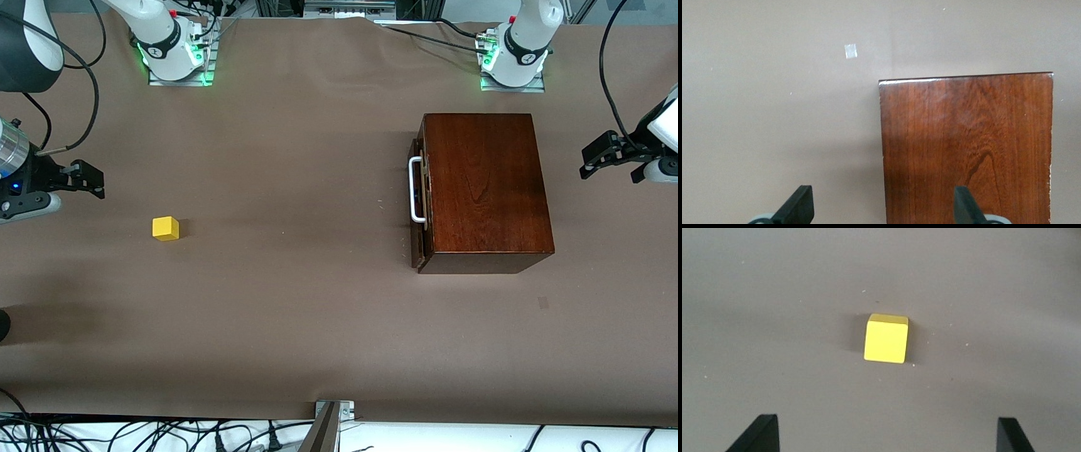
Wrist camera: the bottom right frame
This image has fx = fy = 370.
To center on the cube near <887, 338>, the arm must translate left.
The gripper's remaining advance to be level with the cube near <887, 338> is 290 mm.
